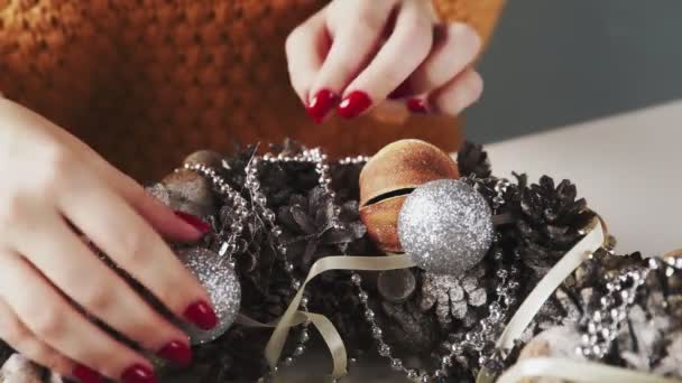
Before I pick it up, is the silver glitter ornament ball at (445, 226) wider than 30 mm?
yes
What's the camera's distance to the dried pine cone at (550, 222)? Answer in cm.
48.9 cm
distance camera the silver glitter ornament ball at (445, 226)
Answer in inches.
18.7 in
